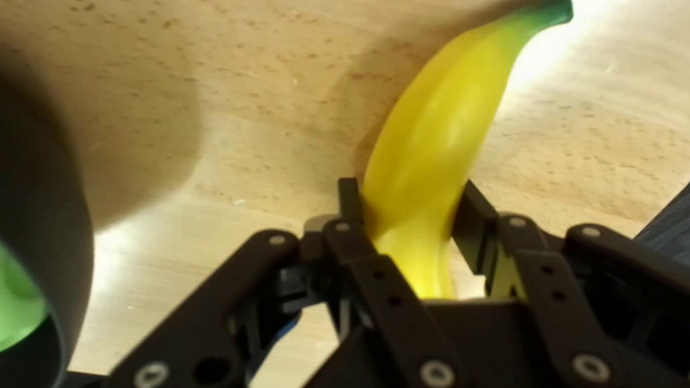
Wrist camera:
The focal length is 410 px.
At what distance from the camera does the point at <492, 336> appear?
Approximately 3.3 inches

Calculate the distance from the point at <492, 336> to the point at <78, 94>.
Approximately 6.3 inches

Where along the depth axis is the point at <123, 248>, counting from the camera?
Approximately 7.9 inches

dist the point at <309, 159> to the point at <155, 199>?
Approximately 2.8 inches

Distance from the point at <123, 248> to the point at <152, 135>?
Approximately 2.7 inches

